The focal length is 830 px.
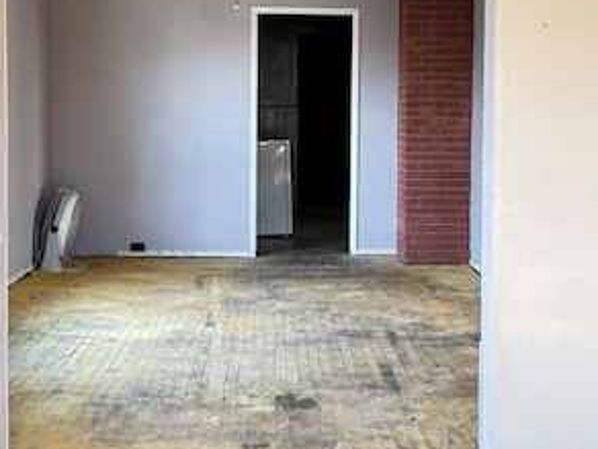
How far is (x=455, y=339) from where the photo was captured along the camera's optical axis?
5084 mm

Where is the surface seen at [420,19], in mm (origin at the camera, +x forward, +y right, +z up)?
(7200, 1088, 1828)

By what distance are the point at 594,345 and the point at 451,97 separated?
466 centimetres

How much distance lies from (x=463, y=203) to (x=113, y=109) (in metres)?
3.32

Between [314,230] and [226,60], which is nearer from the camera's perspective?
[226,60]

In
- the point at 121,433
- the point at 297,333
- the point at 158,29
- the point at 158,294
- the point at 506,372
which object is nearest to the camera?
the point at 506,372

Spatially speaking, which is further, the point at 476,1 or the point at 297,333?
the point at 476,1

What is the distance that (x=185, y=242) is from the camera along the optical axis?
783 centimetres

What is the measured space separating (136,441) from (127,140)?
14.9 ft

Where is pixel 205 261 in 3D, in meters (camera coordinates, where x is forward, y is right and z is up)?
(7.61, -0.84, -0.32)

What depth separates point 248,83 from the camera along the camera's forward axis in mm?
7659

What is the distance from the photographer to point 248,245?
785cm

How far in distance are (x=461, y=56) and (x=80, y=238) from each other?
3.87m

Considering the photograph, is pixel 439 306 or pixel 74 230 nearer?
pixel 439 306

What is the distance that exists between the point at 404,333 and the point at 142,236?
339cm

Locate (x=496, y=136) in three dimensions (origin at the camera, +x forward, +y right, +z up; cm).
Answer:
(282, 68, 31)

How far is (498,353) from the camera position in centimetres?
292

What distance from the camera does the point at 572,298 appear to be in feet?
9.49

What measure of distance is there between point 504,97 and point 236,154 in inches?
201

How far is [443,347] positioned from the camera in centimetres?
491

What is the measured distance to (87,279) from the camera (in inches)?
266

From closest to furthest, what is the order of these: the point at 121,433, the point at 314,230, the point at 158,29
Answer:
the point at 121,433 < the point at 158,29 < the point at 314,230

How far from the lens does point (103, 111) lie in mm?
7613
